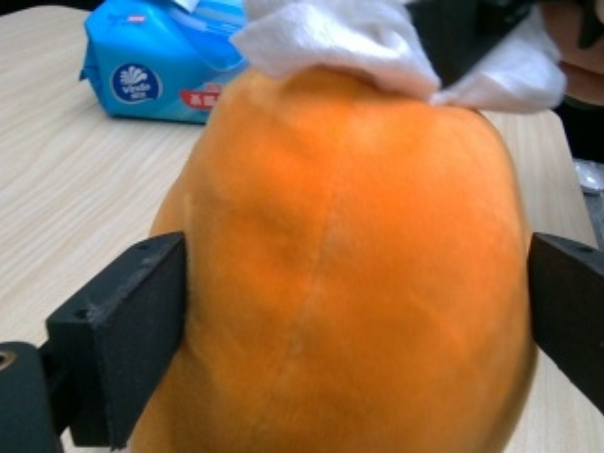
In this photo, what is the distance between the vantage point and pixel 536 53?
0.342ft

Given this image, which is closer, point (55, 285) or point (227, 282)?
point (227, 282)

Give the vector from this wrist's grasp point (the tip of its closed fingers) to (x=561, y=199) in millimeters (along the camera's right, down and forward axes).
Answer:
(169, -27, 167)

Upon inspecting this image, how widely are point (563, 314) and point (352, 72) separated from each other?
6.5 cm

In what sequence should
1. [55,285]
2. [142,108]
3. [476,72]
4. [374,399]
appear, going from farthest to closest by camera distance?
[142,108]
[55,285]
[476,72]
[374,399]

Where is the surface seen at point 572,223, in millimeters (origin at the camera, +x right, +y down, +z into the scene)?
(179, -2, 262)

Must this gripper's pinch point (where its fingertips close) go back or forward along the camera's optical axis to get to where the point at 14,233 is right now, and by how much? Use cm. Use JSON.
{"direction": "forward", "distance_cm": 11.2}

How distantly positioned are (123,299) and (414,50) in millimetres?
73

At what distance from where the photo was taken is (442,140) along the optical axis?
0.087 metres

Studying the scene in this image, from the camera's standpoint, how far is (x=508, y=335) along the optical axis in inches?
3.08

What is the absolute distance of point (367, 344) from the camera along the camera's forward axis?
69mm

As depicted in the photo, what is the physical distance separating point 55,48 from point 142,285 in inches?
17.38

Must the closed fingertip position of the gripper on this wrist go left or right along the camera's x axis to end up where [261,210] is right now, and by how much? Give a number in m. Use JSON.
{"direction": "left", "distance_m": 0.022}

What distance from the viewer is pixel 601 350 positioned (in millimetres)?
70

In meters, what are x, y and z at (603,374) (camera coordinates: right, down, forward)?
(0.053, 0.026, 0.070)

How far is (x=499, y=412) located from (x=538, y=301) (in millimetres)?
25

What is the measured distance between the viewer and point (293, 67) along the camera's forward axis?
86 millimetres

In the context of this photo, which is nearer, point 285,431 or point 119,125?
point 285,431

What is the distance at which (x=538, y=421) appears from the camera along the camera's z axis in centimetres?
16.5

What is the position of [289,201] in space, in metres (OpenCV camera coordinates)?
(-0.002, -0.004, 0.072)

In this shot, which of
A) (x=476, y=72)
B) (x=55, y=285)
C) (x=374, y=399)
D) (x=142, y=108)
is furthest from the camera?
(x=142, y=108)

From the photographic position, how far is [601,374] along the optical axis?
2.76 inches

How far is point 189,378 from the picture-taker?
79 millimetres

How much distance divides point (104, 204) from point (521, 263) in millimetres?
230

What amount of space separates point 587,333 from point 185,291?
0.254 feet

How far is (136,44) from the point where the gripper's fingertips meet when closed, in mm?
246

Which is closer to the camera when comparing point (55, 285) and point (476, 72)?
point (476, 72)
